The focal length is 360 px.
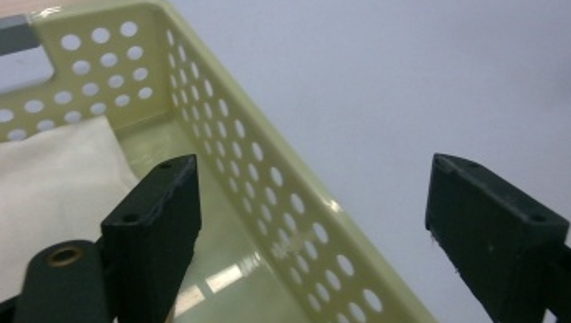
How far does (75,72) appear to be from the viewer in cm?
19.4

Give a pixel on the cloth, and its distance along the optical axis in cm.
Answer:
[23, 178], 18.9 cm

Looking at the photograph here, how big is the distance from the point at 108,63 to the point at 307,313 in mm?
175

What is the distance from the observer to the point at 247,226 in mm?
205

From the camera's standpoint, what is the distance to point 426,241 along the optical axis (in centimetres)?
22.0

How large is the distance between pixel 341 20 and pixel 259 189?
0.798 feet

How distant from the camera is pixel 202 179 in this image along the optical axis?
22.1 cm

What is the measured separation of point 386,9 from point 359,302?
12.95 inches

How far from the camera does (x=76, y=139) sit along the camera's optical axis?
20.5 cm

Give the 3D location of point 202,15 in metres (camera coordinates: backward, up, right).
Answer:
(-0.325, 0.134, -0.076)

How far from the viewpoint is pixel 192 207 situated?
0.095 metres

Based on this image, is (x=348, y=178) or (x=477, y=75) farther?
(x=477, y=75)

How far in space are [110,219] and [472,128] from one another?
0.931 ft

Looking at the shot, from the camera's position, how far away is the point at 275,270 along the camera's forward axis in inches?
7.60

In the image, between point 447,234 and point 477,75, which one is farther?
point 477,75

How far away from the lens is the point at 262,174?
0.161 m

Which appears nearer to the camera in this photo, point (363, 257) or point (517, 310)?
point (517, 310)

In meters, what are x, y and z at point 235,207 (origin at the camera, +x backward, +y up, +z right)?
(-0.209, -0.027, -0.029)
